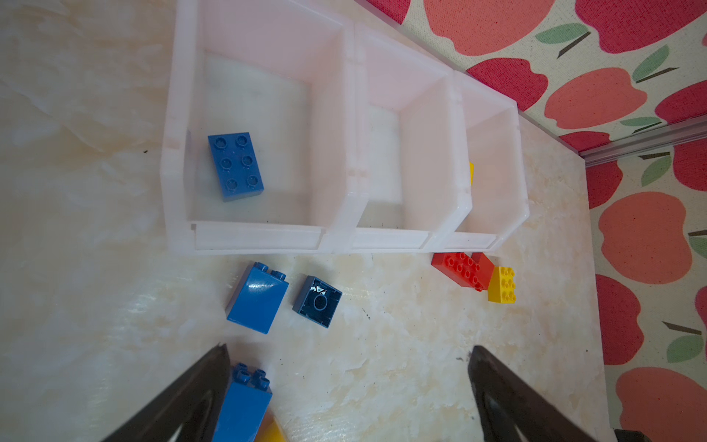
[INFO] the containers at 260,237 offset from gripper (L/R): left: 6.6 centimetres
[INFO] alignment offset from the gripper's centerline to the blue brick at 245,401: left: 7.2 centimetres, then down: 9.6 centimetres
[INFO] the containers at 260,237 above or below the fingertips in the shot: above
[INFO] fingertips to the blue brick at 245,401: 12.6 centimetres
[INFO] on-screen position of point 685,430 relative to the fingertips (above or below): below
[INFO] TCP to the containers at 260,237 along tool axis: 9.5 centimetres
